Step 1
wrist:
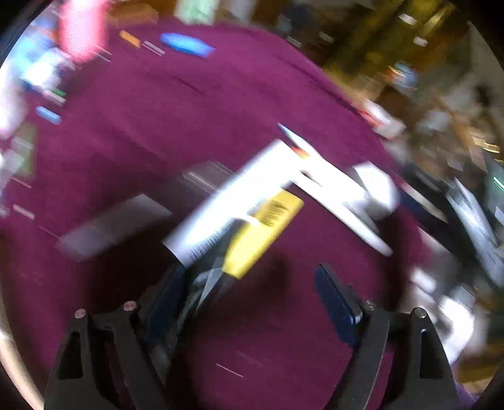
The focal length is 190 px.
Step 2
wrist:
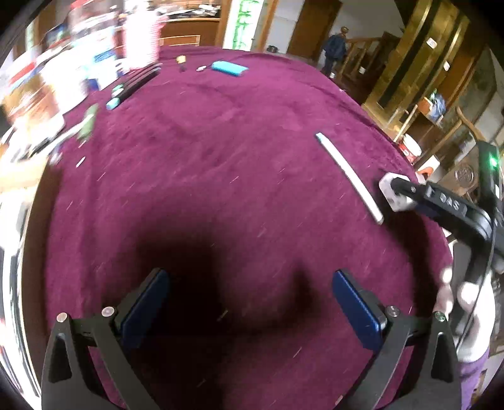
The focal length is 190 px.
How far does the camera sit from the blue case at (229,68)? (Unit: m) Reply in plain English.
I'd estimate 0.312 meters.
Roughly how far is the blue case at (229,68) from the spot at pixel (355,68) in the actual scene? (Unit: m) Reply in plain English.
The distance is about 3.251 meters.
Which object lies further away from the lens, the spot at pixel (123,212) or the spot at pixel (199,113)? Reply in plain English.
the spot at pixel (199,113)
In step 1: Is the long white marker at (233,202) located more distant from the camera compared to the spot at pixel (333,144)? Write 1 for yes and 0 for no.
0
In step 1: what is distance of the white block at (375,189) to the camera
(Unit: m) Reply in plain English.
It's roughly 0.198 meters from the lens.
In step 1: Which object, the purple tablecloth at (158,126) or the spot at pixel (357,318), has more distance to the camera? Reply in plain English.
The purple tablecloth at (158,126) is the more distant one.
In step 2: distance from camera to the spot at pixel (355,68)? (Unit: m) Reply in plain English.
Roughly 2.151 meters.
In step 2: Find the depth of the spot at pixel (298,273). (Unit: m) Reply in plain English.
Around 0.144 meters.
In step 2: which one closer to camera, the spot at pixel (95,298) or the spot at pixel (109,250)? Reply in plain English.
The spot at pixel (95,298).
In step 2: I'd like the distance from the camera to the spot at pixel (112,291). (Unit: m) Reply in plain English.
Estimated at 0.104 meters.
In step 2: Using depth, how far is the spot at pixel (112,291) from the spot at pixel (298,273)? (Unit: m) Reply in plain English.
~0.143 meters
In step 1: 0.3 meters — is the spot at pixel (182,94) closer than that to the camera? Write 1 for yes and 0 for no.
1
